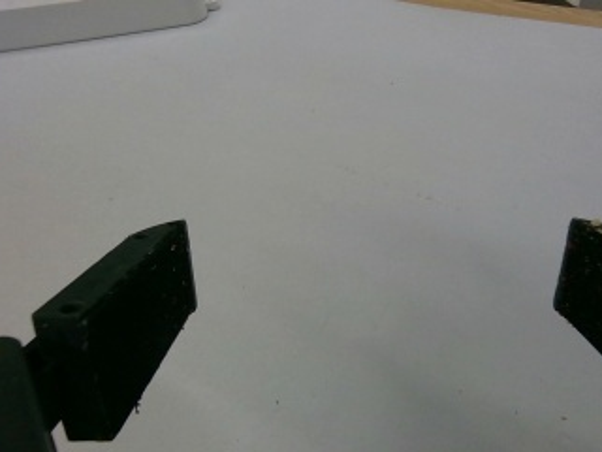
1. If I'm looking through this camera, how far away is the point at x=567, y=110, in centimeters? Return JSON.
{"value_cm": 24}
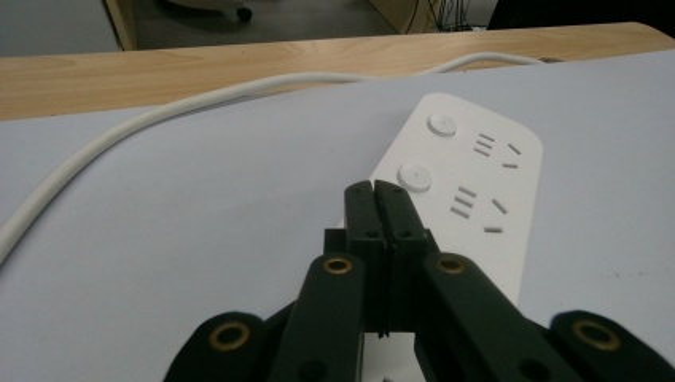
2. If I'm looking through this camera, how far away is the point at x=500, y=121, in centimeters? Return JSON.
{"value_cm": 18}
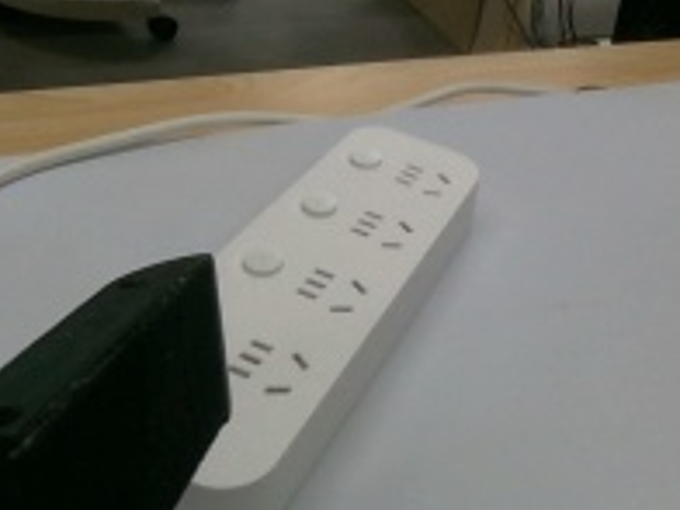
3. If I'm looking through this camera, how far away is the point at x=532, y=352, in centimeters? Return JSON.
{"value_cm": 31}
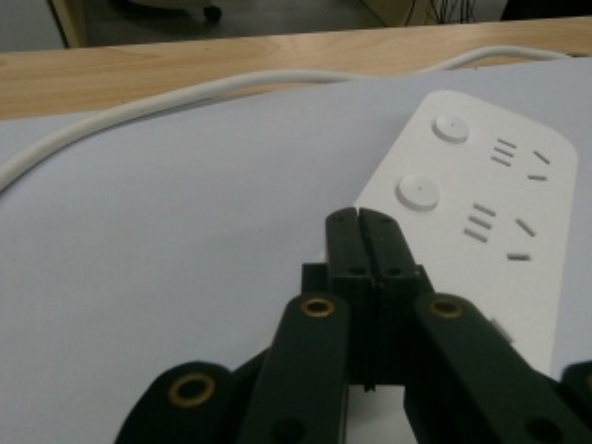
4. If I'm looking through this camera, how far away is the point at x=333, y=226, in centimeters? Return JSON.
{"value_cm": 10}
